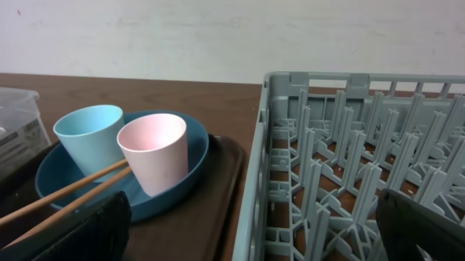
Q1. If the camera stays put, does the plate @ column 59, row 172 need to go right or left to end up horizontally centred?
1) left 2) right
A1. 2

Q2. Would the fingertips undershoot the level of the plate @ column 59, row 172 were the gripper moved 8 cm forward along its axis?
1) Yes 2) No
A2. 1

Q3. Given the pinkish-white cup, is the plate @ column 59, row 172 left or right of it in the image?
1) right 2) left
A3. 2

